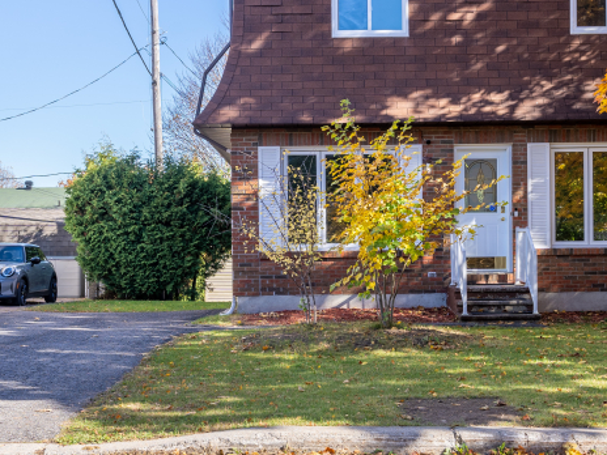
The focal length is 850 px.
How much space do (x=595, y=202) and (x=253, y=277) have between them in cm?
621

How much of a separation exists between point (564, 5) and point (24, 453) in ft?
41.5

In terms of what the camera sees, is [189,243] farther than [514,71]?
Yes

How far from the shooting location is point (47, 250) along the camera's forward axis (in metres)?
33.1

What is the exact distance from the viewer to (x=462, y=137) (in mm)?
14995

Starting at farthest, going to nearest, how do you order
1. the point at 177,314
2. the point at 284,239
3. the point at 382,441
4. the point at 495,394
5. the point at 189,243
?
the point at 189,243 → the point at 177,314 → the point at 284,239 → the point at 495,394 → the point at 382,441

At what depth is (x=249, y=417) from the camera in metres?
6.71

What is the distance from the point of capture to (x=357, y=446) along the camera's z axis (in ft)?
19.7

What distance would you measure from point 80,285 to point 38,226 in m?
5.74

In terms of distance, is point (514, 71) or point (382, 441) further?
point (514, 71)

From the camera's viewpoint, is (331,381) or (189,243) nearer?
(331,381)

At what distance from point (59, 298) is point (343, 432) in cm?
2389

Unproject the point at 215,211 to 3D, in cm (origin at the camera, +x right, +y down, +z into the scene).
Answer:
(-217, -39, 2086)

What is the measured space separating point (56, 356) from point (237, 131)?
5889 mm

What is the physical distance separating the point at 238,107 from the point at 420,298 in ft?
15.0

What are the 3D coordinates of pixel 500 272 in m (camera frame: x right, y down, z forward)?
(3.33, 0.77, 14.40)

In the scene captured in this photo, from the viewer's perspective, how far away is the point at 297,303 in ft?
48.5

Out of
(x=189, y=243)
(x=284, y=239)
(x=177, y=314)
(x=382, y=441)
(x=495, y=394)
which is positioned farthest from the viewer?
(x=189, y=243)

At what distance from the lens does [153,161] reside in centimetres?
2239

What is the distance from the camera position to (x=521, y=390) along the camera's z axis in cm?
772

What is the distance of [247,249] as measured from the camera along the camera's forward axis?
15.0 m

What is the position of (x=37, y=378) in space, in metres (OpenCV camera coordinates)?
(-2.79, 1.58, 8.83)

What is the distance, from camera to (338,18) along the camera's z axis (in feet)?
50.3
